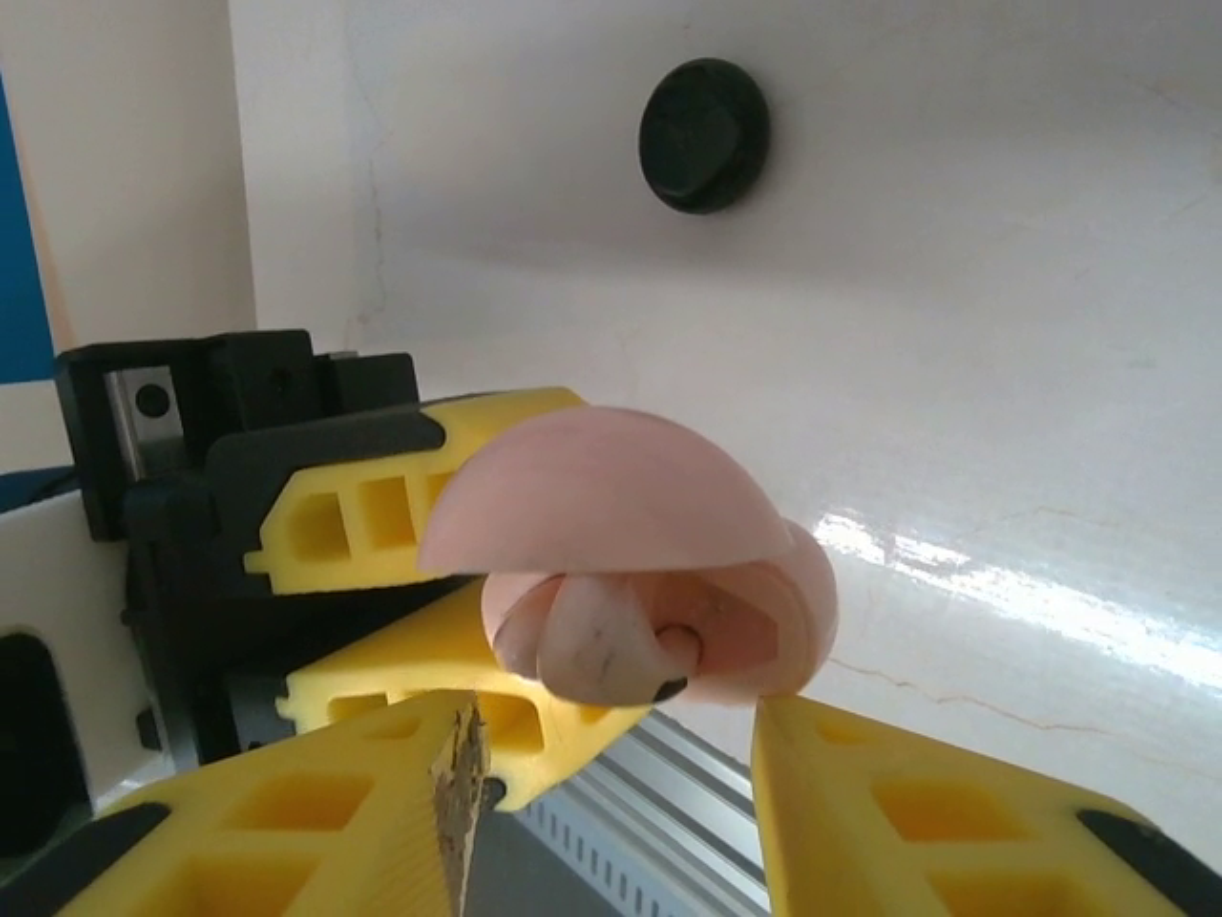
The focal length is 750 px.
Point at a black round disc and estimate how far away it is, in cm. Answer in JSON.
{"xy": [705, 134], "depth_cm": 24.5}
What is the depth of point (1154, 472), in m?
0.190
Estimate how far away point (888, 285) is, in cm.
23.0
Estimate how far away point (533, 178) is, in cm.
33.3
